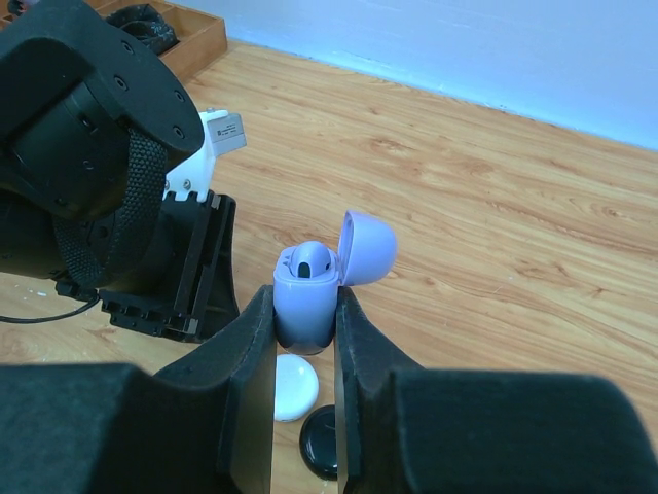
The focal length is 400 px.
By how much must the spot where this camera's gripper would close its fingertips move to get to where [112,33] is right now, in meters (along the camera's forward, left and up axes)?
(0.003, 0.076, 0.101)

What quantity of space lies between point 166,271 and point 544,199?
1.400 feet

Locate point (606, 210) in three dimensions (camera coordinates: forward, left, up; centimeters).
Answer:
(46.4, -32.8, 4.0)

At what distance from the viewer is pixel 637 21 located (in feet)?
1.556

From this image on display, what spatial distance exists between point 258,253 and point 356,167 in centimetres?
17.0

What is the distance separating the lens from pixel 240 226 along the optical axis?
1.360 feet

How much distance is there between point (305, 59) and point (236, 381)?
2.125 feet

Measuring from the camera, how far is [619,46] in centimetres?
49.8

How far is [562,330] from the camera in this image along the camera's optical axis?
14.28 inches

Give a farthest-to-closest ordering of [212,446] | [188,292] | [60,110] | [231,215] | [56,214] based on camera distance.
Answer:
1. [231,215]
2. [188,292]
3. [56,214]
4. [60,110]
5. [212,446]

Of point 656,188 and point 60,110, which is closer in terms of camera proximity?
point 60,110

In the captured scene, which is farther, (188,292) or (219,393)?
(188,292)

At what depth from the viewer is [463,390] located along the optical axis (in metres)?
0.033

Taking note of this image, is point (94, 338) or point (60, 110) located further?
point (94, 338)

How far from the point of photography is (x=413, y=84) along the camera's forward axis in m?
0.615

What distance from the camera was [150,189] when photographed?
0.522 feet

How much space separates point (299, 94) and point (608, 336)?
1.543ft

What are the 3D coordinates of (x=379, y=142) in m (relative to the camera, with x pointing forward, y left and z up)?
(0.515, -0.069, 0.131)

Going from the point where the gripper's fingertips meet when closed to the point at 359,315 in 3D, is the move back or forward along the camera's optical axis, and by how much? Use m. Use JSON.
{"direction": "back", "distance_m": 0.034}

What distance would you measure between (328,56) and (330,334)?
0.616 metres

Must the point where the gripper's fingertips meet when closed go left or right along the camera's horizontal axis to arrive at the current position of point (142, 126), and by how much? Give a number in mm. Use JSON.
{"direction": "left", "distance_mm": 59}

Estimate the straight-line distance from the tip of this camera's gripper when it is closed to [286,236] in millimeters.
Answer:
265

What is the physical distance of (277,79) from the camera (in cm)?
59.2

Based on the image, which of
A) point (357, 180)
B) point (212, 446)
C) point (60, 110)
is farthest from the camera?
point (357, 180)

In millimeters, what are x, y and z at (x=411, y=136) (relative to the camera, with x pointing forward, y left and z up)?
(528, -113, 142)

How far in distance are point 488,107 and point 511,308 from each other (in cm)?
33.8

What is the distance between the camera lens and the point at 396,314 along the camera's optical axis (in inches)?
14.28
